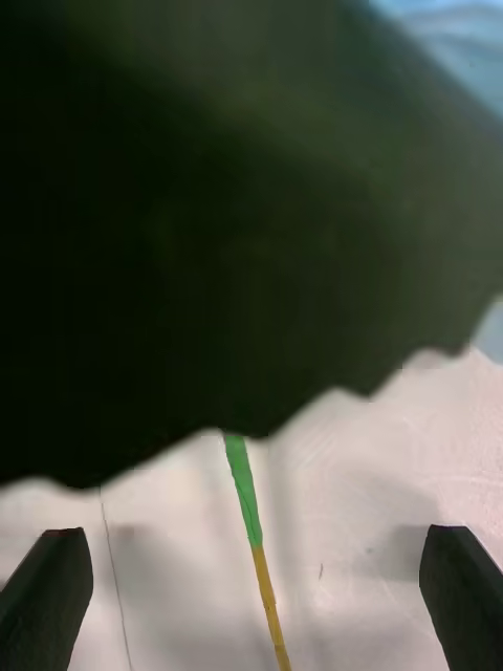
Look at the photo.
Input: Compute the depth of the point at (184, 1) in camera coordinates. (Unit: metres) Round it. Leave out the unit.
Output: 0.11
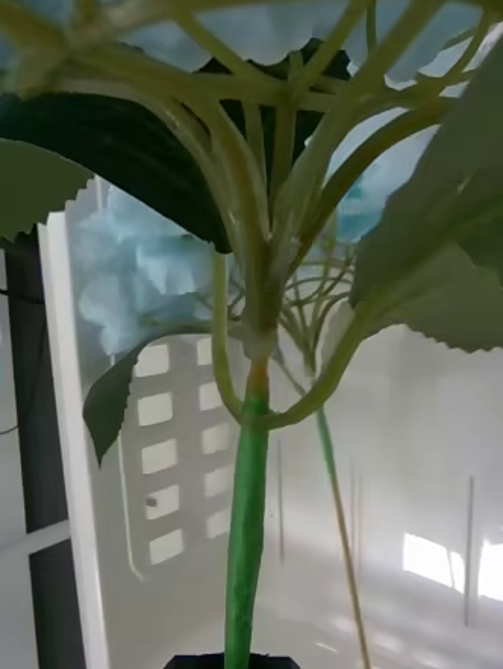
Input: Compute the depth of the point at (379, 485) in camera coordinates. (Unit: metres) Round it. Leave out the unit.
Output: 0.29
